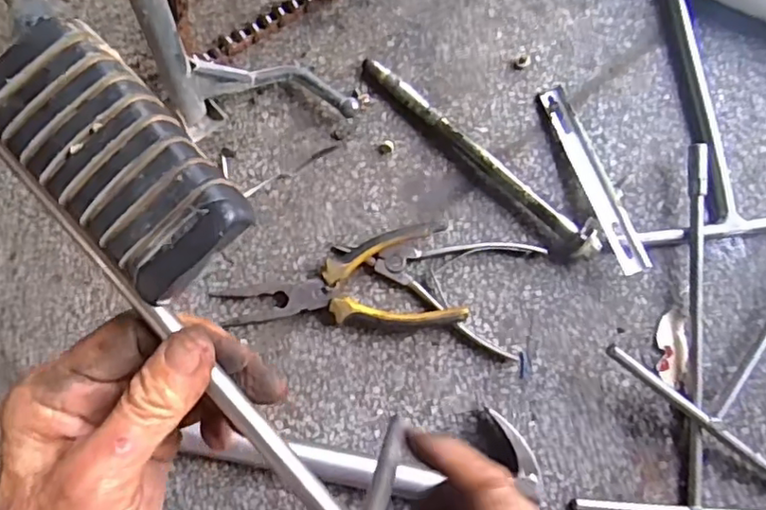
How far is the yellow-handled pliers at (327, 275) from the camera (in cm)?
47.1
